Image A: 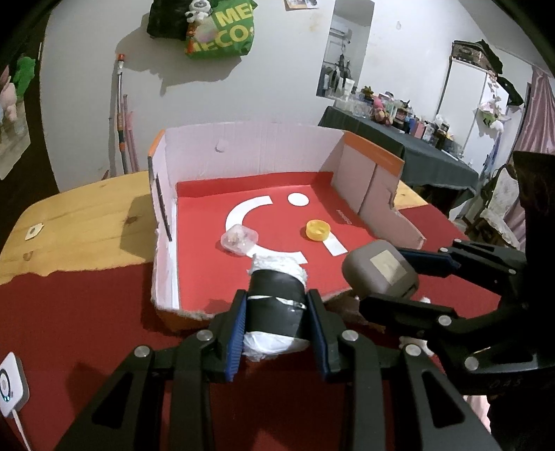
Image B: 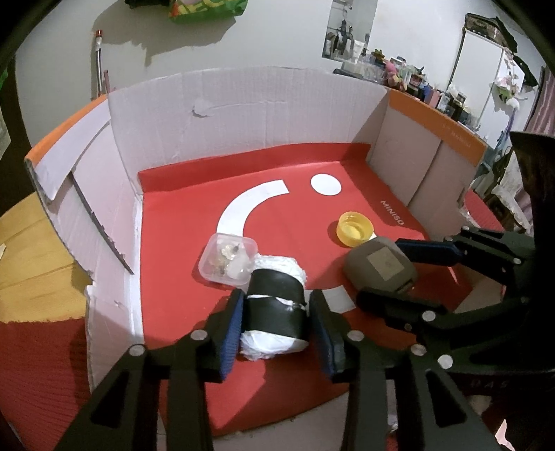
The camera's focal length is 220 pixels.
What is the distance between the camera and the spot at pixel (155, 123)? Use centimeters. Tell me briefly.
Roughly 15 centimeters from the viewpoint.

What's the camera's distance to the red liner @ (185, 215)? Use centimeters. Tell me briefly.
Roughly 17 centimeters.

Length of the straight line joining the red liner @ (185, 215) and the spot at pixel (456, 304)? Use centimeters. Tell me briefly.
I'd say 25 centimeters.

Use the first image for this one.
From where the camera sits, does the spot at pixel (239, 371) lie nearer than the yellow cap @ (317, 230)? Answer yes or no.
Yes

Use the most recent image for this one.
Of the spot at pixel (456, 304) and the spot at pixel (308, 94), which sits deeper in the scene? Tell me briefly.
I think the spot at pixel (308, 94).

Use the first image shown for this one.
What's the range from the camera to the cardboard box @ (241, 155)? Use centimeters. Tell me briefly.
Somewhere near 30 centimeters.

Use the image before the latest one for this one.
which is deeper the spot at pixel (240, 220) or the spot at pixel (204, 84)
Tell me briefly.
The spot at pixel (204, 84) is the more distant one.

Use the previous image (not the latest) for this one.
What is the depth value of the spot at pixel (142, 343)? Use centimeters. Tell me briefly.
About 14 centimeters.

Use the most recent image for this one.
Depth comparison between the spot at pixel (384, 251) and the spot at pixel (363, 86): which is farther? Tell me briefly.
The spot at pixel (363, 86) sits farther back.

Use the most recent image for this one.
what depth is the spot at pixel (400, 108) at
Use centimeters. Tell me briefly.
Maybe 19 centimeters.

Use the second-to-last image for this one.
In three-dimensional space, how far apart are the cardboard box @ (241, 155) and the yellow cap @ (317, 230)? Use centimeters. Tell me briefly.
15 centimeters

